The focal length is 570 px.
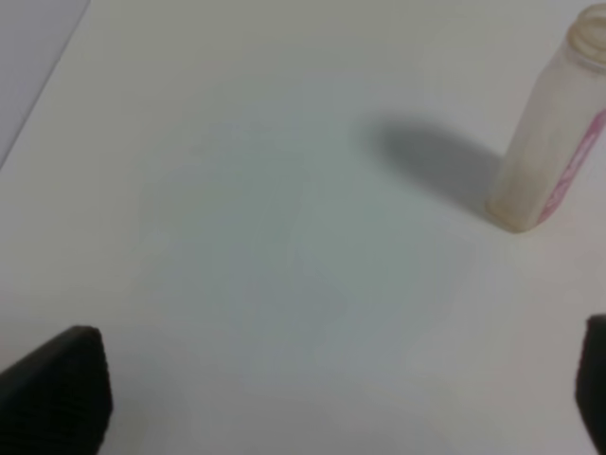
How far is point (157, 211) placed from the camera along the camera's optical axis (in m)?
0.41

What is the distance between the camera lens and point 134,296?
0.36 metres

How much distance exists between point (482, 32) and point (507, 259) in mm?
265

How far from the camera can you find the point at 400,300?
1.173 ft

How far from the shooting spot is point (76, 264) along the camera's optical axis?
1.238ft

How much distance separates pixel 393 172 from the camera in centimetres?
42.8

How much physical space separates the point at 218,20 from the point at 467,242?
1.093 feet

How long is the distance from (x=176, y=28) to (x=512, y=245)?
0.37 meters

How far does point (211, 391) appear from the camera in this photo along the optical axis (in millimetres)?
321

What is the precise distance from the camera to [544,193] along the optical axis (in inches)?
14.41

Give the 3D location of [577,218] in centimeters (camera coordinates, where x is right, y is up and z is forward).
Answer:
(18.9, 0.4, 39.9)

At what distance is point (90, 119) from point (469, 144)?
302 millimetres

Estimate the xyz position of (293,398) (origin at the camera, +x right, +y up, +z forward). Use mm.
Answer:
(-5, -96, 318)

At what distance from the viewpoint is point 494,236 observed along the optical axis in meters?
0.39

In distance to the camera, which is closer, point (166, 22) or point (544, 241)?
point (544, 241)

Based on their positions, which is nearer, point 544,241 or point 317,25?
point 544,241

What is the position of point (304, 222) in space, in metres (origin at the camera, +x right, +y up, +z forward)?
(0.002, 0.001, 0.398)

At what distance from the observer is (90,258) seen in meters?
0.38

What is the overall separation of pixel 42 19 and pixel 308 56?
0.23m

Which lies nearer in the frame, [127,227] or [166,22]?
[127,227]

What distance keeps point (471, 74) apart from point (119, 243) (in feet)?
1.07
